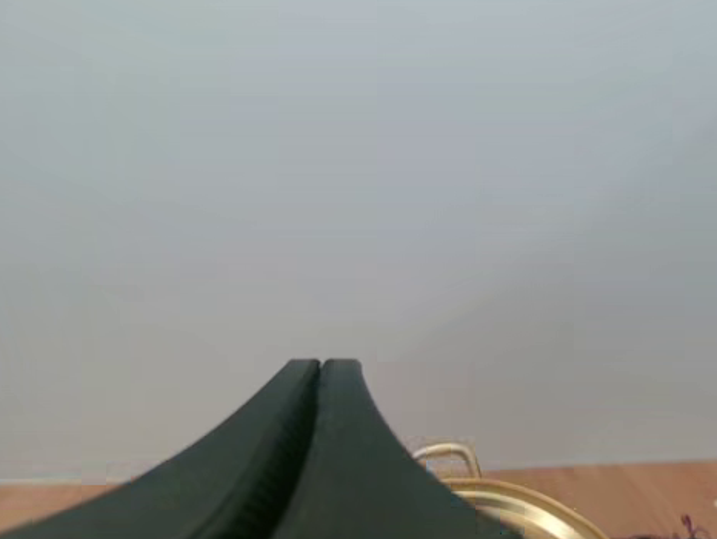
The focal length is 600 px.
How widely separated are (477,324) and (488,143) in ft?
0.495

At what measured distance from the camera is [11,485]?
1.814ft

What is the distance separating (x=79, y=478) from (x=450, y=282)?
37.2 centimetres

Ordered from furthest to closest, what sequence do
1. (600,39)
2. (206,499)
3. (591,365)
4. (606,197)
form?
(591,365) > (606,197) > (600,39) > (206,499)

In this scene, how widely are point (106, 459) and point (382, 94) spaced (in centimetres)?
39.6

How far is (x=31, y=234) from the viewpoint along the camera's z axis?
481mm

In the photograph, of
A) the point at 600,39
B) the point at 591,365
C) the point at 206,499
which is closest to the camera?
the point at 206,499

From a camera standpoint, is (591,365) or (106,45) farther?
(591,365)

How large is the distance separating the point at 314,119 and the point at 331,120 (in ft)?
0.042

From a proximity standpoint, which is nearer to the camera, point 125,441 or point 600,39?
point 600,39

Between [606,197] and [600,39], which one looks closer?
[600,39]

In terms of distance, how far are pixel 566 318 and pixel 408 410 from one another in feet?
0.519

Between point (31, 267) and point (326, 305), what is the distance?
0.781 feet

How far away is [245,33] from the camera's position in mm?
430

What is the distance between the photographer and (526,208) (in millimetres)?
473

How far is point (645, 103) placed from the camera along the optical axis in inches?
17.57

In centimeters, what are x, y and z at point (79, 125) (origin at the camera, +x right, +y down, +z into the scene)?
(-20.9, -10.8, 45.2)

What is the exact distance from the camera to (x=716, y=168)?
1.516 feet

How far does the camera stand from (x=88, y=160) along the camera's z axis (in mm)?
461

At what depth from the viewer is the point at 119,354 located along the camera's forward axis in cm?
51.4

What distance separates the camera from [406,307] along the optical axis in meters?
0.500

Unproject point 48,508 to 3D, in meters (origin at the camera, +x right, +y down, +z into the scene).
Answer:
(-0.259, 0.200, 0.521)

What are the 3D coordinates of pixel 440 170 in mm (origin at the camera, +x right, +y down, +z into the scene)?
(65, -78, 463)
